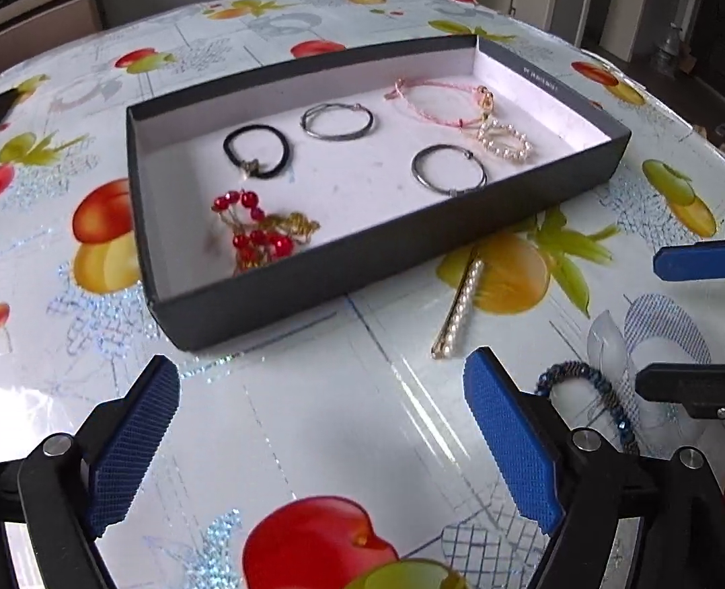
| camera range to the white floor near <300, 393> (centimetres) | 16.4 |
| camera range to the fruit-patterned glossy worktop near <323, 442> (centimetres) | 15.3 |
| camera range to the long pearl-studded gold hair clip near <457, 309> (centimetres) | 18.6 |
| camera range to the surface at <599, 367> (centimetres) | 17.3 |
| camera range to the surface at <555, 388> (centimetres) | 16.7 |
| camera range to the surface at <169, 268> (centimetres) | 19.3 |
